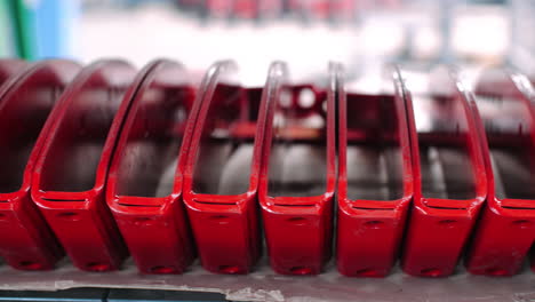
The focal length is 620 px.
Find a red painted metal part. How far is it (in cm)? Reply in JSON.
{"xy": [152, 169], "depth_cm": 68.6}
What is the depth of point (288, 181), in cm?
72.1
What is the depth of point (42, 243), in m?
0.625
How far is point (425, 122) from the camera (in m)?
0.714
